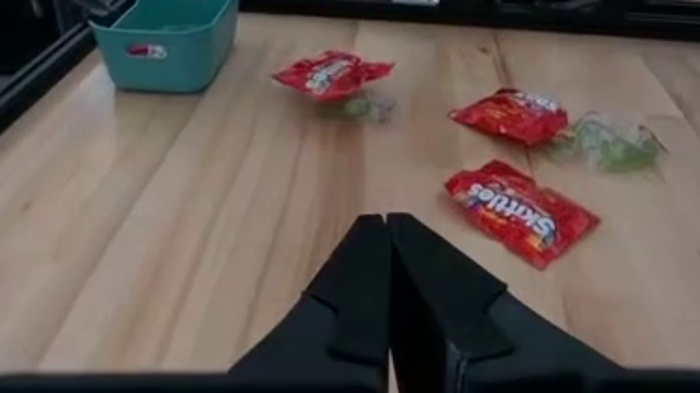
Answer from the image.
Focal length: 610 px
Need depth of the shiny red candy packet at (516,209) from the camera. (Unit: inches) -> about 14.4 inches
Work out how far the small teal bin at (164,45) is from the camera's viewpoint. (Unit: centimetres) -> about 47.1 centimetres
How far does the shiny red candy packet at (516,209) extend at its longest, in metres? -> about 0.082 metres
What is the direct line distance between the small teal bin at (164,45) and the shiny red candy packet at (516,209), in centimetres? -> about 28.7 centimetres
